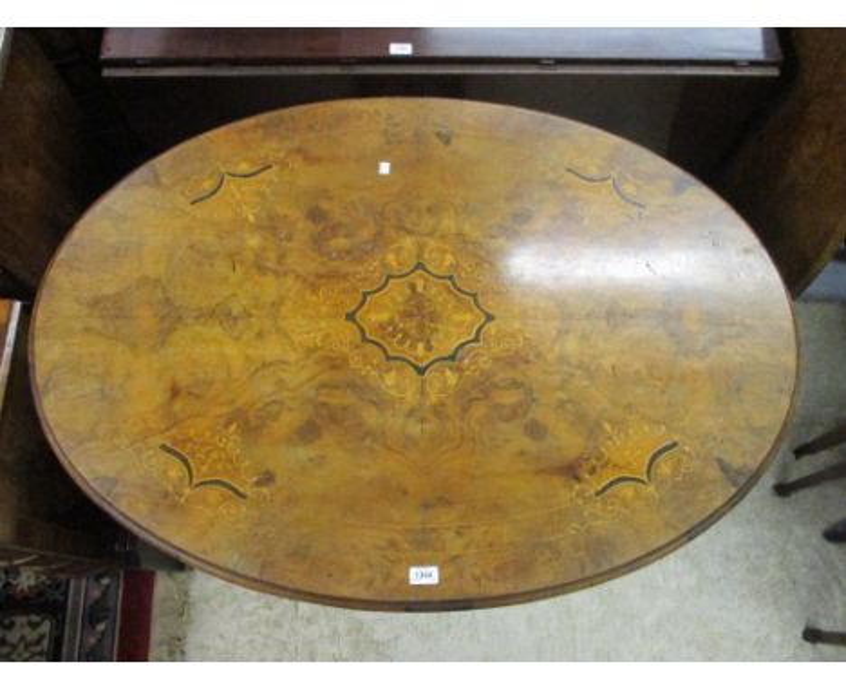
Prompt: What is the length of the dark furniture in background at <454, 62> at its widest or tallest, whichever is longer? Measure in m. Roughly is fine.
Response: Approx. 1.3 meters.

Prompt: How much does the wooden table at <411, 355> measure along its longest side? Measure in m. Roughly is fine.
Response: Approx. 1.1 meters.

Prompt: Say which is nearer to the lens: the dark furniture in background at <454, 62> or the wooden table at <411, 355>.
Response: The wooden table.

Prompt: Estimate the distance that separates the dark furniture in background at <454, 62> and the wooden table at <411, 355>. Measure in m. Roughly is fine.
Response: Approx. 0.7 meters.

